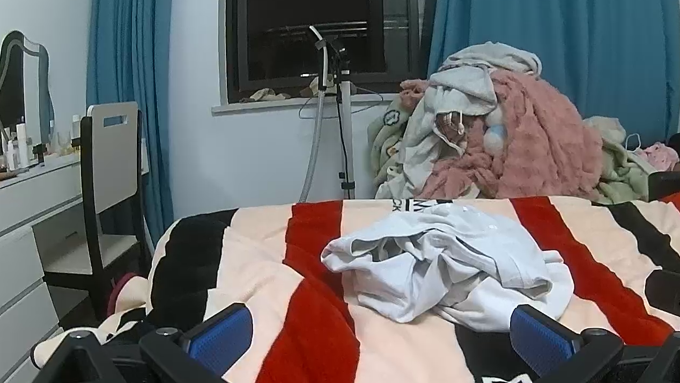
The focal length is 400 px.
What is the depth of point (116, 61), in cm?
158.8
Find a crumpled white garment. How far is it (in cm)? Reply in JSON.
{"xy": [448, 267], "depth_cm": 51.8}
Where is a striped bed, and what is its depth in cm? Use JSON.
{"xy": [619, 224], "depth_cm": 75.4}
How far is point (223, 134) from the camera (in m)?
1.861
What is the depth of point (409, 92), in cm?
148.6
